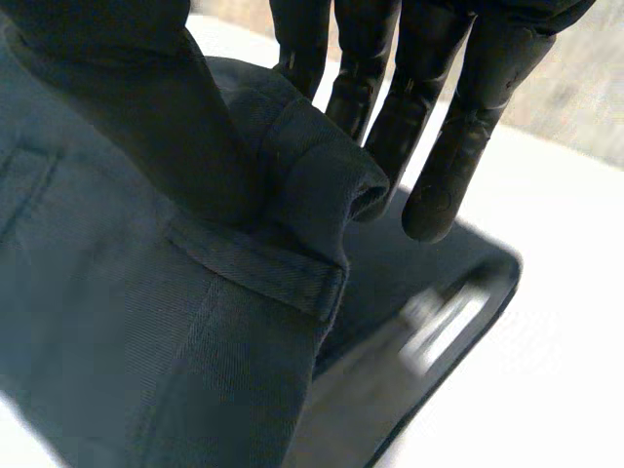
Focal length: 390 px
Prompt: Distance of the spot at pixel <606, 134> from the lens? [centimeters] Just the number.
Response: 54.9

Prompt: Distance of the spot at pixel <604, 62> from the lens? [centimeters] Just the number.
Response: 52.0

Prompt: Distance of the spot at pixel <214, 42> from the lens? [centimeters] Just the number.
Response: 75.4

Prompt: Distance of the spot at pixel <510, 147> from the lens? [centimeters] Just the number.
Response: 56.0

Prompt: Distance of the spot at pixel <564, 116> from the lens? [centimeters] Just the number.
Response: 57.0

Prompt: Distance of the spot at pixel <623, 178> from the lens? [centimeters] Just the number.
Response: 53.0

